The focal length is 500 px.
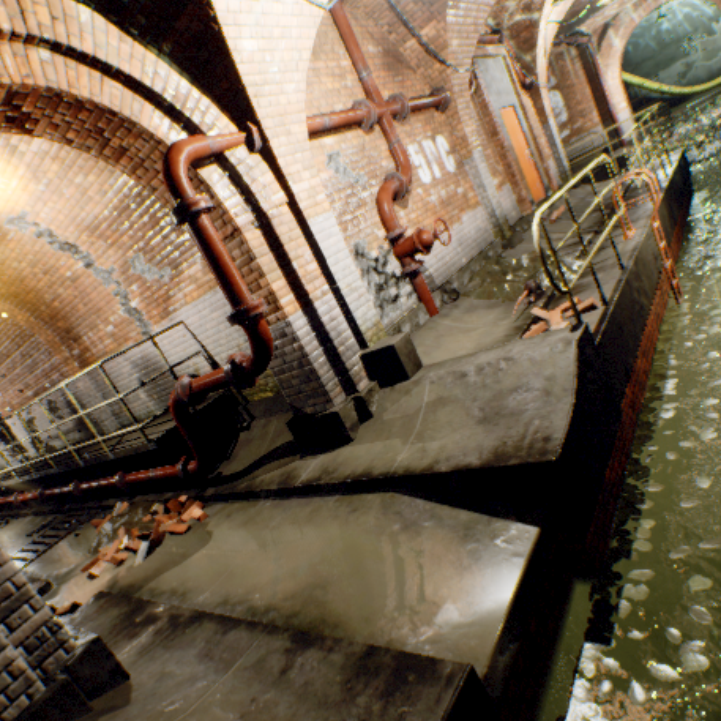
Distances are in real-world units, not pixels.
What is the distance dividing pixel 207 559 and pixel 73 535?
15.1 ft

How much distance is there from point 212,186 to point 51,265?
4417 millimetres

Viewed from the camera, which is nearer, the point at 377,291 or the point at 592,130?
the point at 377,291

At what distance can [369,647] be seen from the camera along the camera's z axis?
262cm

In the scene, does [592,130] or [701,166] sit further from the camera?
[592,130]

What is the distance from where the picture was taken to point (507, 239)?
9620mm

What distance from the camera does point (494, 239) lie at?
9.70 meters

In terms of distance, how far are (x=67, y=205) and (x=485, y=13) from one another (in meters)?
7.54

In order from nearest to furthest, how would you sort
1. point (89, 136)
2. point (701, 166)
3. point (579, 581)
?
point (579, 581), point (89, 136), point (701, 166)

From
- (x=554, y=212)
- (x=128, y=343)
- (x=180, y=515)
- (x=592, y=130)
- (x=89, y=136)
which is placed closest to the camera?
(x=89, y=136)

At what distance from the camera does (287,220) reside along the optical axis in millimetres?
5408

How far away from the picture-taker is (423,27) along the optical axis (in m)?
8.18

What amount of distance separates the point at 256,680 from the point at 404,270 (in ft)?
17.4

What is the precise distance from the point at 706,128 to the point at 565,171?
862 centimetres

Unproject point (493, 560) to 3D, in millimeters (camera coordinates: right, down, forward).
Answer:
(887, 1372, 3411)

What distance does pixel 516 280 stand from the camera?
788 centimetres

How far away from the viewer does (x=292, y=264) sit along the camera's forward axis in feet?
17.4

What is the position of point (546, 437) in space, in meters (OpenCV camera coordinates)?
(1.36, 0.59, 3.82)

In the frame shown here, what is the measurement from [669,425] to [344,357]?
4372 mm

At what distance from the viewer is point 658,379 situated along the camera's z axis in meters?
6.25

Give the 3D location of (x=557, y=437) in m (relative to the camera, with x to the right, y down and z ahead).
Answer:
(1.41, 0.58, 3.75)

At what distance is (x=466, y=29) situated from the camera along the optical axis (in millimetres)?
8784

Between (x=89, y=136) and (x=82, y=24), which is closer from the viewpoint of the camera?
(x=82, y=24)
